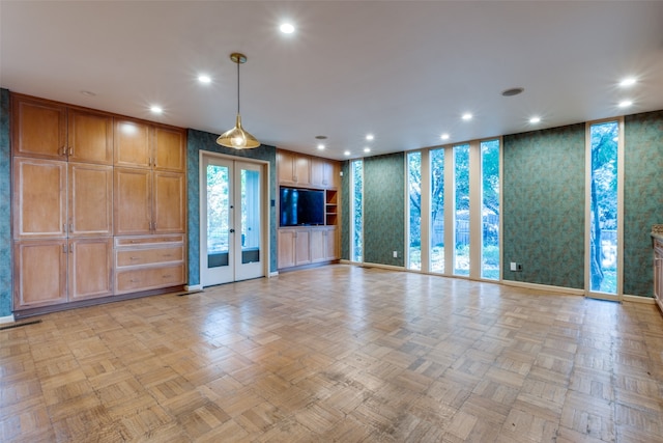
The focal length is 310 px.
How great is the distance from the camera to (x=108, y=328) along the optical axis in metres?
3.25

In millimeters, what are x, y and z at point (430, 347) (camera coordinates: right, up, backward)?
(878, -1112, -2758)

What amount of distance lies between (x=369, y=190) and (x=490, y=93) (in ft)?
12.9

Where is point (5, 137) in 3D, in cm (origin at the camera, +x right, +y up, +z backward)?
(-352, 91, -336)

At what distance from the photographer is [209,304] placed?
4.15 metres

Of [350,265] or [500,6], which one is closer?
[500,6]

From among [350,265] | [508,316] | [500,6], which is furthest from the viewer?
[350,265]

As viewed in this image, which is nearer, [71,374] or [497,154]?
[71,374]

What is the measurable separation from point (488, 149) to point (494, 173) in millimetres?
445

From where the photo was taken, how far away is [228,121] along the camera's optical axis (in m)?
4.54

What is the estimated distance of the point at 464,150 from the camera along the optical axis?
228 inches

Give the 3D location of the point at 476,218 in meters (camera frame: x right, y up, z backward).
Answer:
(2.60, 0.06, -5.60)

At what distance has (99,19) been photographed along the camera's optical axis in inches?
85.7

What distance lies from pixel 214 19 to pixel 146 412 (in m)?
2.59

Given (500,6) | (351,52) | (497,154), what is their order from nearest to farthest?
(500,6)
(351,52)
(497,154)

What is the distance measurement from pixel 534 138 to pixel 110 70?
569cm

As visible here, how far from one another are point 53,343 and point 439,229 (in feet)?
19.0

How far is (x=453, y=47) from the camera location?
2529mm

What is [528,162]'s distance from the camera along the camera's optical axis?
5012 mm

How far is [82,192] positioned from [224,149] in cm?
209

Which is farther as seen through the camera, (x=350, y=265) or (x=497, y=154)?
(x=350, y=265)

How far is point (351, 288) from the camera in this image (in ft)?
16.4

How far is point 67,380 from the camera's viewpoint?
2229mm
